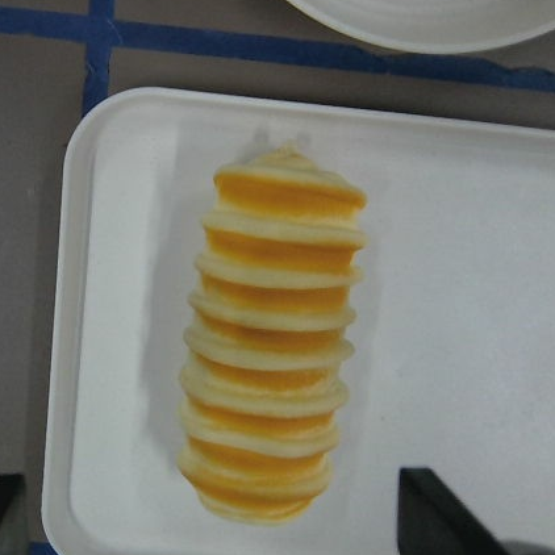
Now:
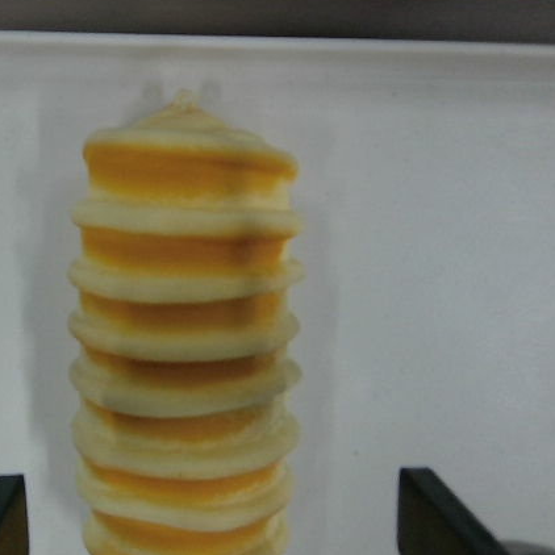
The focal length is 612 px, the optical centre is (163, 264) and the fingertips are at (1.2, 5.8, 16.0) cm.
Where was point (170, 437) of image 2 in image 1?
[262, 385]
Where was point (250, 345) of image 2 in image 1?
[324, 323]
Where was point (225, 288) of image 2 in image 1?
[313, 281]
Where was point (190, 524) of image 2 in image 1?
[270, 450]
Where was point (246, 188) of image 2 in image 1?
[334, 212]
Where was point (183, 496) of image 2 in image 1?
[267, 429]
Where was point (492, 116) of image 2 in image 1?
[503, 176]
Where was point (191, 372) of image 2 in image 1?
[283, 339]
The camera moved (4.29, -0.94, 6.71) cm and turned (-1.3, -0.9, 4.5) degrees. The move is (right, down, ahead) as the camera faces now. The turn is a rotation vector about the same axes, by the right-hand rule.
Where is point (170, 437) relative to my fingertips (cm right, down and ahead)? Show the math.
In image 1: (262, 385)
Lens distortion: small
Corrected for the turn = (262, 385) rotated by (1.3, 0.9, -4.5) degrees = (280, 362)
Parallax in x = 280 − 170 = 110 px
Pixels from centre = 280 − 163 = 117 px
Depth = (focal length × move right − pixels from centre × move ahead) / parallax = (612 × 4.29 − 117 × 6.71) / 110 = (2625.48 − 785.07) / 110 = 1840.41 / 110 = 16.7 cm
Right of the camera = (x − centre x) × depth / focal length = (170 − 163) × 16.7 / 612 = 0.2 cm
Down from the camera = (y − centre y) × depth / focal length = (437 − 264) × 16.7 / 612 = 4.7 cm
From the fingertips = (right, down, depth) − fingertips = (0.2, 4.7, 16.7) − (1.2, 5.8, 16.0) = (-1.0, -1.1, 0.7) cm
Between the fingers? maybe
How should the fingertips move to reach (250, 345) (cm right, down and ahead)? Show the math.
In image 1: (324, 323)
Lens distortion: small
Corrected for the turn = (324, 323) rotated by (1.3, 0.9, -4.5) degrees = (338, 296)
Parallax in x = 338 − 250 = 88 px
Pixels from centre = 338 − 163 = 175 px
Depth = (focal length × move right − pixels from centre × move ahead) / parallax = (612 × 4.29 − 175 × 6.71) / 88 = (2625.48 − 1174.25) / 88 = 1451.23 / 88 = 16.5 cm
Right of the camera = (x − centre x) × depth / focal length = (250 − 163) × 16.5 / 612 = 2.3 cm
Down from the camera = (y − centre y) × depth / focal length = (345 − 264) × 16.5 / 612 = 2.2 cm
From the fingertips = (right, down, depth) − fingertips = (2.3, 2.2, 16.5) − (1.2, 5.8, 16.0) = (1.1, -3.6, 0.5) cm
Between the fingers? no
